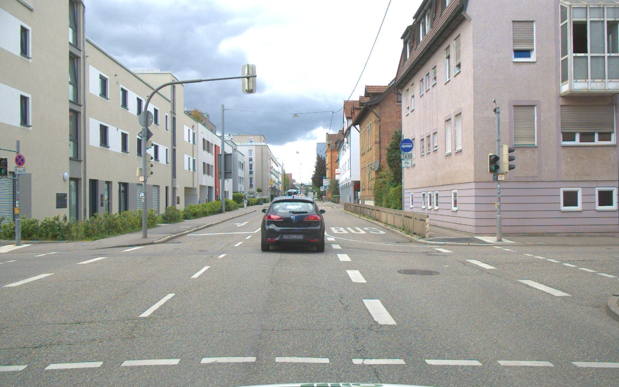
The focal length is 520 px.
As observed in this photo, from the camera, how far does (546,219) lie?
18304 mm

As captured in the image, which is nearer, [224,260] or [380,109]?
[224,260]

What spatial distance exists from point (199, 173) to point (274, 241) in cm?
4859

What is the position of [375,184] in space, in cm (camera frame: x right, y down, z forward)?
(495, -41, 4255)

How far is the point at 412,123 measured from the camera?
2844 centimetres

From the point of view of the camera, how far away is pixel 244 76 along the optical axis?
19524 millimetres

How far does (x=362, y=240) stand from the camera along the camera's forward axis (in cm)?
1837

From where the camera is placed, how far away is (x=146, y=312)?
6.91 metres

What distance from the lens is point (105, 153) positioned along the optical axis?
3154 cm

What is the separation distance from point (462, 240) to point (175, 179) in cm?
3647

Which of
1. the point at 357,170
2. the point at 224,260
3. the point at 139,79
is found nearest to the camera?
the point at 224,260

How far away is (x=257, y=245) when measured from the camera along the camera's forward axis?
1579cm

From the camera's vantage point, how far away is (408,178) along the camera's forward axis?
29787 millimetres

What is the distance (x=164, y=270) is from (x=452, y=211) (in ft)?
44.1

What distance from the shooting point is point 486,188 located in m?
18.3

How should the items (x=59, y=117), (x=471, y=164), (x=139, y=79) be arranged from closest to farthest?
(x=471, y=164), (x=59, y=117), (x=139, y=79)

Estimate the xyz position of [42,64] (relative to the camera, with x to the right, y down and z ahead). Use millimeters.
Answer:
(-12558, -5505, 23985)

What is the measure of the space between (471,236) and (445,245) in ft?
6.31

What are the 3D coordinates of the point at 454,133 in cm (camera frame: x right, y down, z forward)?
(556, -217, 2073)

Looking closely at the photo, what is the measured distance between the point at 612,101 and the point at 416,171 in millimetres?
10755

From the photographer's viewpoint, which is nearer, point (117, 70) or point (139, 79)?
point (117, 70)

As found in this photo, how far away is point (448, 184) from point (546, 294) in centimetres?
1388

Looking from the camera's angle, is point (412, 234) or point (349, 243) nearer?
point (349, 243)
